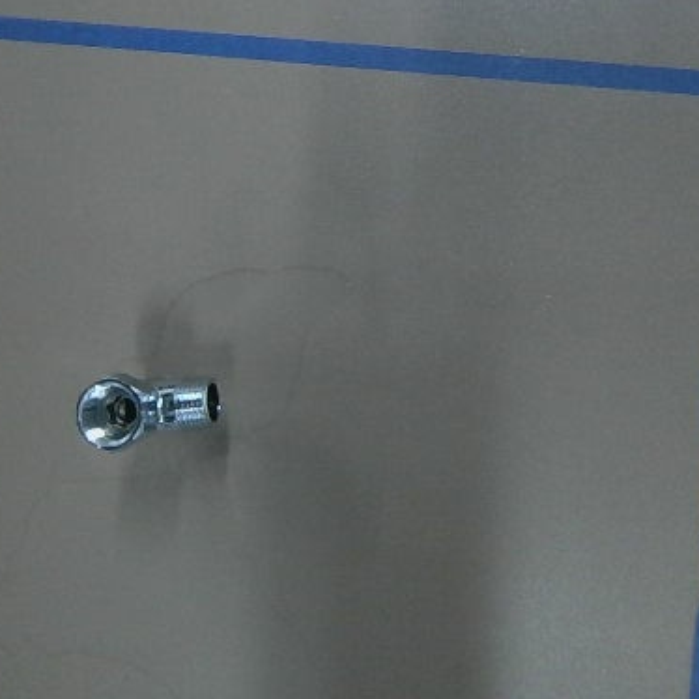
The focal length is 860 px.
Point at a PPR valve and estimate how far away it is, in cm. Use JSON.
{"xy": [118, 408], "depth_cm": 31.6}
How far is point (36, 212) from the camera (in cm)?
36.9
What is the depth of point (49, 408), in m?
0.36
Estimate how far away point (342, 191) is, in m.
0.36
